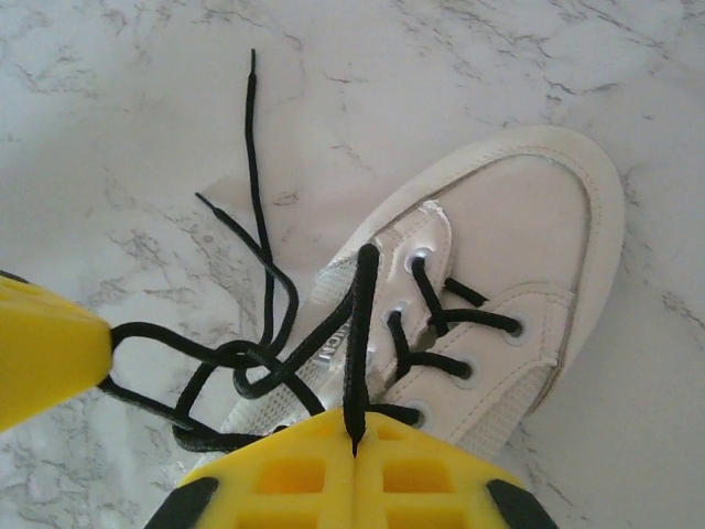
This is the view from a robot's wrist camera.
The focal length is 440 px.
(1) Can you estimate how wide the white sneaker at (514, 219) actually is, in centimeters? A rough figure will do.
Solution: 8 centimeters
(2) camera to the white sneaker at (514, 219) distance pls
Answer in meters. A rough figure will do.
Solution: 0.13 meters
